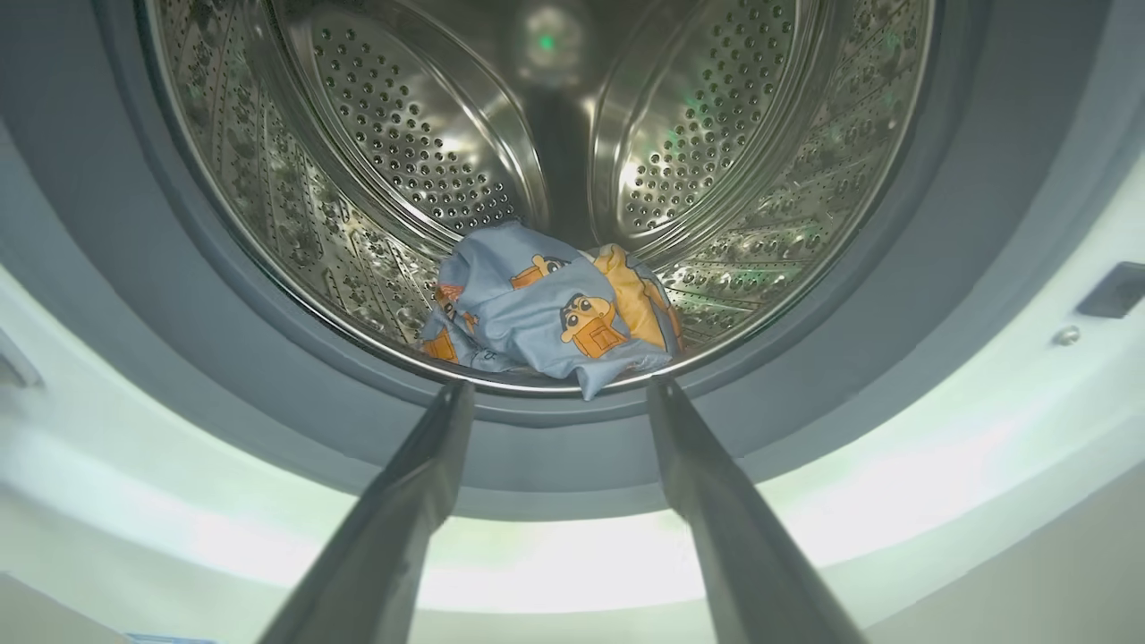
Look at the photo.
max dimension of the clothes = 0.168 meters.
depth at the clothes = 0.282 meters.
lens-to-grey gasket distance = 0.156 meters.
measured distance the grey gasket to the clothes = 0.170 meters.
